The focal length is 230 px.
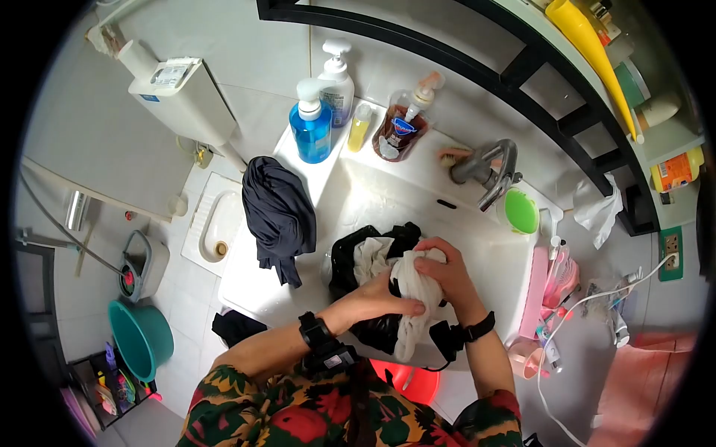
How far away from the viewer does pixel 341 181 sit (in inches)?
19.94

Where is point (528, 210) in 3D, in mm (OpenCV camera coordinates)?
(434, -32, 500)

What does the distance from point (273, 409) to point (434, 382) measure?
2.674 ft

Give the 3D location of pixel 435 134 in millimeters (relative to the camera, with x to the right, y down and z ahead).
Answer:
(152, -192, 458)

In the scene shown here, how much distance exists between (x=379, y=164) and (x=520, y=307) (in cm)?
51.4

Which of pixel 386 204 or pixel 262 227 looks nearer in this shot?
pixel 262 227

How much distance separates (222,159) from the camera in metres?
1.241

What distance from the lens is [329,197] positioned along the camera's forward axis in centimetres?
48.1

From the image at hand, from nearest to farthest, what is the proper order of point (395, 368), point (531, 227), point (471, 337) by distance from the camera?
1. point (471, 337)
2. point (531, 227)
3. point (395, 368)

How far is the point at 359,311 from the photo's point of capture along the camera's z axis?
288 mm

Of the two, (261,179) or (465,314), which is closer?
(465,314)

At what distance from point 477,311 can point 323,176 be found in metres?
0.366

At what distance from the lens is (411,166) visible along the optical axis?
0.475 m

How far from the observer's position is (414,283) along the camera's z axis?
0.306 metres

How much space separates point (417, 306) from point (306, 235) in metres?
0.219

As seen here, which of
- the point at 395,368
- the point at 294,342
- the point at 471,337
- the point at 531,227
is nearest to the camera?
the point at 294,342

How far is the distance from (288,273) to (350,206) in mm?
250

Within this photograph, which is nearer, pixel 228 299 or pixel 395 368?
pixel 228 299

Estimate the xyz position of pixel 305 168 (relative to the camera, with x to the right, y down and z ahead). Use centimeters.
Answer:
(-11.8, -10.7, 43.1)

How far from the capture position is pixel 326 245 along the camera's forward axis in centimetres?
52.8

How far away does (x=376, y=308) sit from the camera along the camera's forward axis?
0.290 m

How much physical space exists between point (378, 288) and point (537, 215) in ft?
1.632

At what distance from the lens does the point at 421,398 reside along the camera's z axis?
753 millimetres
